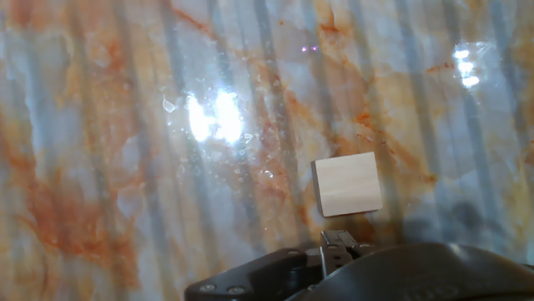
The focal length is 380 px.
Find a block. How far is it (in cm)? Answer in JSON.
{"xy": [345, 175], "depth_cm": 31.9}
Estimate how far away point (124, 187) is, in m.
0.364
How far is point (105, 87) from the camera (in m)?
0.367
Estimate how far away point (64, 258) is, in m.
0.361
